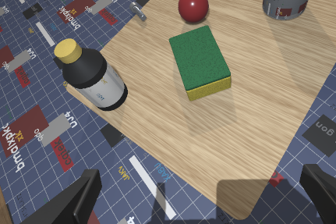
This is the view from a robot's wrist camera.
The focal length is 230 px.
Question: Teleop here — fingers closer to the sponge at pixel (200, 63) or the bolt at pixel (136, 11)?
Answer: The sponge.

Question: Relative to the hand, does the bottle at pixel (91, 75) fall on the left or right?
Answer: Left.

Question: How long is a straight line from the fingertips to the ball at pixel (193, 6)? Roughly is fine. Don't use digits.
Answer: Thirteen inches.

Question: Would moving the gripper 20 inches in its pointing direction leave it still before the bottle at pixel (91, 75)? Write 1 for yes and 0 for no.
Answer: 0

